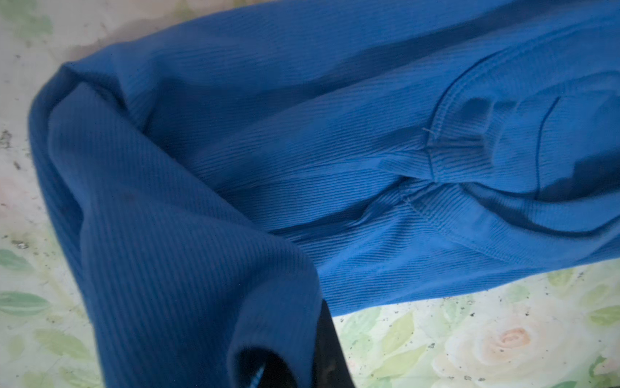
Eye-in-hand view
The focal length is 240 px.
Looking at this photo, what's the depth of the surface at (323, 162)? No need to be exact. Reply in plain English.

It's roughly 5in from the lens.

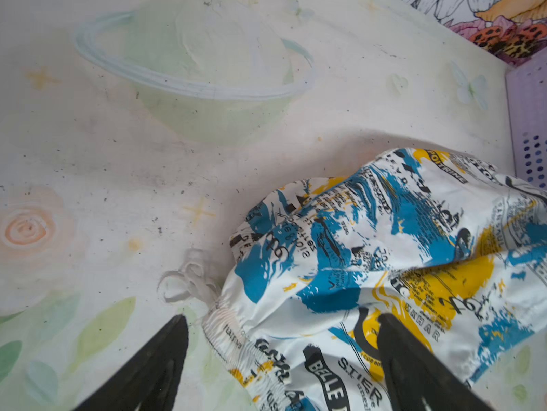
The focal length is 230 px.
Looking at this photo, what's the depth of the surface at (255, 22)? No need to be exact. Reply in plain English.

It's roughly 12in from the lens.

